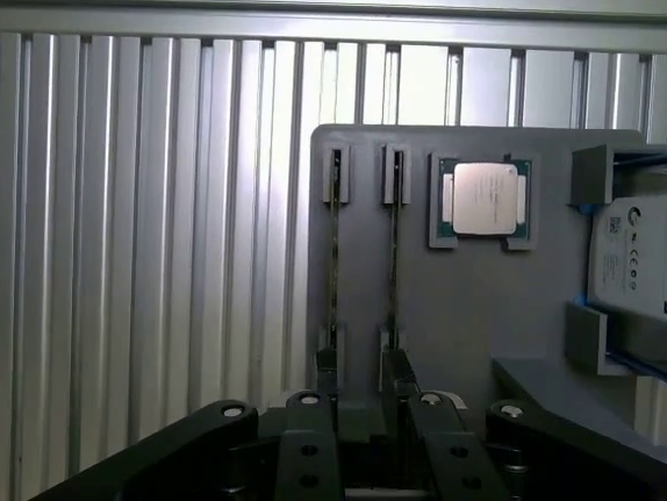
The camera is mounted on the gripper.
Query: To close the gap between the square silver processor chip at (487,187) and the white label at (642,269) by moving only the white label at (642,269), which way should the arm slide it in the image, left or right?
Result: left
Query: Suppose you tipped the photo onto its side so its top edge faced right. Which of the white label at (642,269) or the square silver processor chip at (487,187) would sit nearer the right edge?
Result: the square silver processor chip
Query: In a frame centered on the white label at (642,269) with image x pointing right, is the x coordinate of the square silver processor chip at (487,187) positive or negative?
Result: negative
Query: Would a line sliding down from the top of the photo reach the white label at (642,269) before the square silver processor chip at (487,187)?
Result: no
